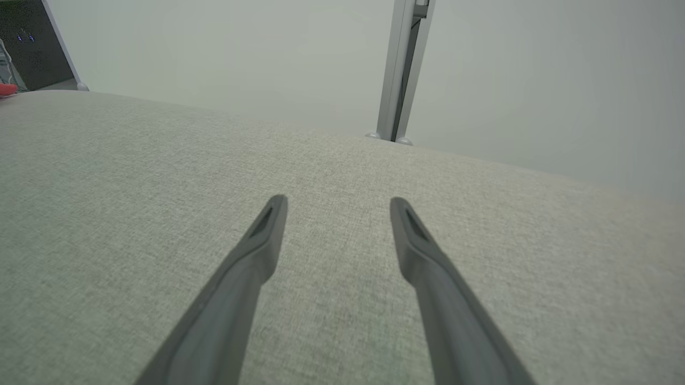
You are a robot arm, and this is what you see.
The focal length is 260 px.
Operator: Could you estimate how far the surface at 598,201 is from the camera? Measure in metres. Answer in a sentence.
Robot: The camera is separated from the surface at 598,201 by 0.22 metres.
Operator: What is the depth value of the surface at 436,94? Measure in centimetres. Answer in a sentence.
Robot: Seen from the camera, the surface at 436,94 lies at a depth of 50 centimetres.
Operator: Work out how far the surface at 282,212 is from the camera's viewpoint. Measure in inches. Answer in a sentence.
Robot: From the lens, the surface at 282,212 is about 4 inches away.
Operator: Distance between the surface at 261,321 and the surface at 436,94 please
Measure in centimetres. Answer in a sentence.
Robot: The surface at 261,321 and the surface at 436,94 sit about 50 centimetres from each other.
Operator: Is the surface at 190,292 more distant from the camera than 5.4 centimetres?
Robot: yes
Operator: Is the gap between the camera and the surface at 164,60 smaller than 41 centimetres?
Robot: no
